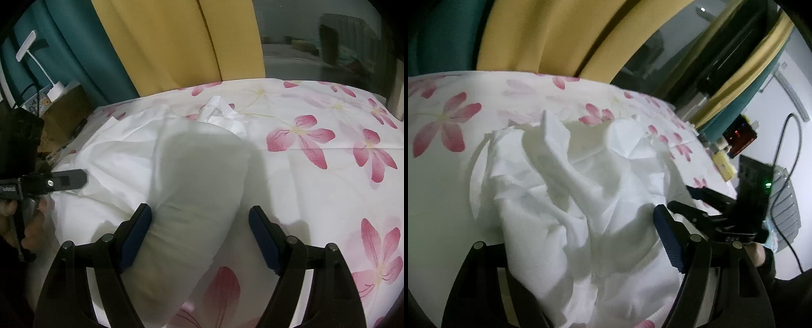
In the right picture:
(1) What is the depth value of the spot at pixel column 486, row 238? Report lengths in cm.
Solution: 8.0
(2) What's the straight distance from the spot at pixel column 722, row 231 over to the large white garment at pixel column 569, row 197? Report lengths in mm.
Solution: 171
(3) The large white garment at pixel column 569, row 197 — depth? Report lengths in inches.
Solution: 4.8
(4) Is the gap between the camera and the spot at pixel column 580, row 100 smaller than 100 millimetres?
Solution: No.
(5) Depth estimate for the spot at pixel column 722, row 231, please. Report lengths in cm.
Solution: 13.1
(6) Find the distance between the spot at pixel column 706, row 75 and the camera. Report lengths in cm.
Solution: 74.2
